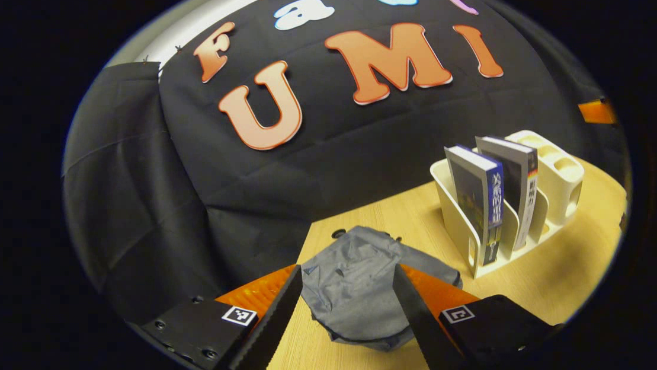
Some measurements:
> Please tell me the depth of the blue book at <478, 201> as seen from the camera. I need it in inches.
9.9 inches
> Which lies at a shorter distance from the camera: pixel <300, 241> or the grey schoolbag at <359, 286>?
the grey schoolbag at <359, 286>
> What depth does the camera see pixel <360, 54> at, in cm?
46.9 centimeters
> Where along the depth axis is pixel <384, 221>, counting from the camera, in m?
0.623 meters
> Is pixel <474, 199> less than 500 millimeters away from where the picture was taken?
yes
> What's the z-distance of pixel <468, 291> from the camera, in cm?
23.7 centimeters
